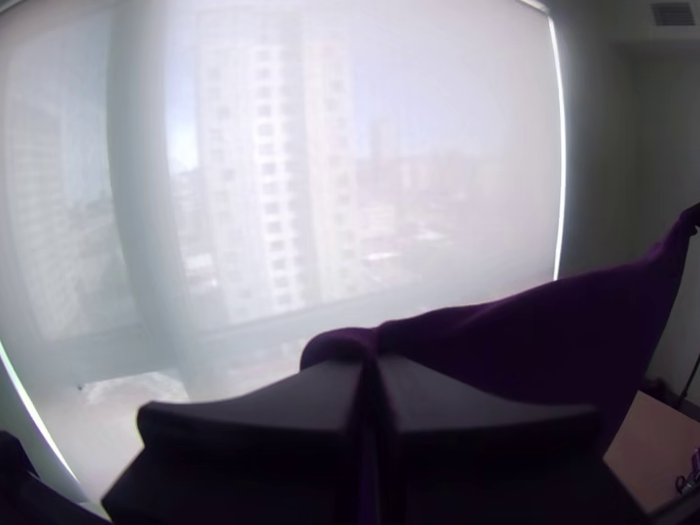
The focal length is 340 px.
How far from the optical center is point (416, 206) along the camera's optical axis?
0.87 meters

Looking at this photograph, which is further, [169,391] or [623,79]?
[623,79]

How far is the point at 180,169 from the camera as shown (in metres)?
0.64

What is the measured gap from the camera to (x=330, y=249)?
2.670 feet

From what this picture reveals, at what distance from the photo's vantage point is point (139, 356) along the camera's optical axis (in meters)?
0.68

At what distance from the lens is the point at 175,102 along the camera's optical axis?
59.9 cm

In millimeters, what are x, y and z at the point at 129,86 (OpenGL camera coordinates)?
(-491, 389, -546)

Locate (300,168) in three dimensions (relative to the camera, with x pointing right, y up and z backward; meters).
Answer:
(-0.112, 0.213, -0.736)

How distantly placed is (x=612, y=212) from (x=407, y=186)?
3.429 ft

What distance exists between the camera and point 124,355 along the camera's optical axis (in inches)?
25.99

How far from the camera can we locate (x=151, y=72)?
1.829 feet

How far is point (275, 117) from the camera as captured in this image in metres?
0.68

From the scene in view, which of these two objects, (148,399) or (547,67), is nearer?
(148,399)

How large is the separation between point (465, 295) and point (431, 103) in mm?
584

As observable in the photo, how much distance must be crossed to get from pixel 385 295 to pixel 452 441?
872 mm

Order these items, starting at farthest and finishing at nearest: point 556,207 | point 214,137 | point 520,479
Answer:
point 556,207 > point 214,137 > point 520,479

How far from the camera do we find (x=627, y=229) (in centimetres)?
110.5

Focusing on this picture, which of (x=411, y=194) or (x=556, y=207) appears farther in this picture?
(x=556, y=207)

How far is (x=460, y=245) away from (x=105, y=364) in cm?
102.8

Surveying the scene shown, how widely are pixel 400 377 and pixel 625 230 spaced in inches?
63.15

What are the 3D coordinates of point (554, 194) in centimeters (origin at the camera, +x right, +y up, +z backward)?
(75.8, 25.7, -106.6)

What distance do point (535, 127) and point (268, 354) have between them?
1.10m

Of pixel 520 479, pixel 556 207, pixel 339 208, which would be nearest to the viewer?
pixel 520 479
